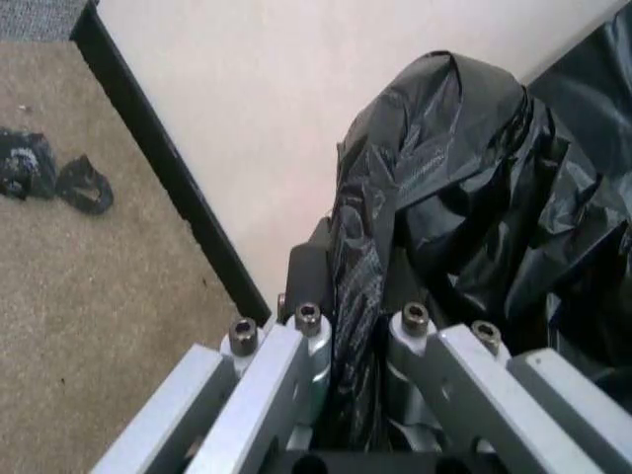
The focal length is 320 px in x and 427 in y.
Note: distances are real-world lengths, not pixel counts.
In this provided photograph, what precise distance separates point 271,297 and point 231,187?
15.1 centimetres

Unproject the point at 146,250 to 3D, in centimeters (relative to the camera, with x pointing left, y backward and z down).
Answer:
(23.8, -45.0, 1.2)

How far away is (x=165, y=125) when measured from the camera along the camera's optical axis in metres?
0.492

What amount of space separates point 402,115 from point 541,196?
7.3cm

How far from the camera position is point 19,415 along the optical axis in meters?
0.289

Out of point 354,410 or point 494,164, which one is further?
point 494,164

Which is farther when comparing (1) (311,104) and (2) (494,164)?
(1) (311,104)

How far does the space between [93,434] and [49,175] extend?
233 mm

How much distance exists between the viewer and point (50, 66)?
43.5cm

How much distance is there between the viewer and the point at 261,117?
447 millimetres

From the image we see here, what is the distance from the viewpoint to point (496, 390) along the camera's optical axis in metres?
0.065

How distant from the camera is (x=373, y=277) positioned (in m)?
0.102

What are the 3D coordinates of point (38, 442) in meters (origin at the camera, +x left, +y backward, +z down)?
(0.256, -0.292, 0.142)

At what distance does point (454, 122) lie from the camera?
0.129 metres

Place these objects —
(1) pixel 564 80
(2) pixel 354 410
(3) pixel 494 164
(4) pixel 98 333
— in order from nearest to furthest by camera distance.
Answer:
(2) pixel 354 410 < (3) pixel 494 164 < (1) pixel 564 80 < (4) pixel 98 333

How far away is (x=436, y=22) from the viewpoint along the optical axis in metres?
0.356

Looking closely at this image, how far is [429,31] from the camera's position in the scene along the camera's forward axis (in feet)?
1.182

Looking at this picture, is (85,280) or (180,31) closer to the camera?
(85,280)

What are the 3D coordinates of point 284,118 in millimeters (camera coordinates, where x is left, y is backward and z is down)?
(40, -439, -124)

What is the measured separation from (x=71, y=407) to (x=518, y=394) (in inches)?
15.78

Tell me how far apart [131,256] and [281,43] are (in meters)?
0.292

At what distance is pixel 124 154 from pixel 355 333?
0.494 m

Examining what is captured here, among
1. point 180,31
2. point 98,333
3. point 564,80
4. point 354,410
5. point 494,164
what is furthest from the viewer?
point 180,31
